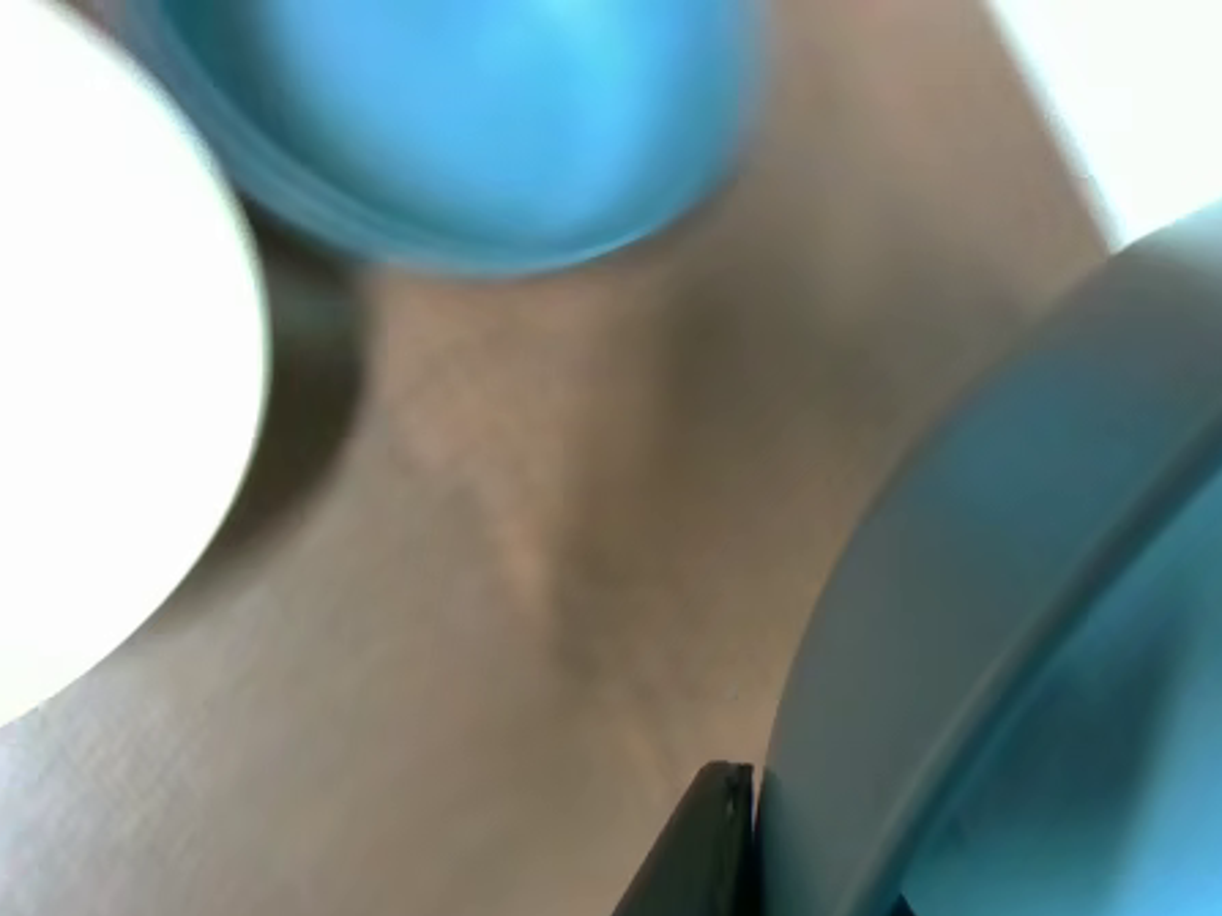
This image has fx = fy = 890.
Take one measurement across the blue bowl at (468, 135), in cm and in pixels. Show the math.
True size ≈ 14.1 cm
Edge pixels: (206, 138), (739, 138)
Size in the image = 739 - 206 = 533 px
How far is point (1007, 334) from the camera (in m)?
0.408
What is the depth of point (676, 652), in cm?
31.7
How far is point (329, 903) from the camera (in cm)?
25.7
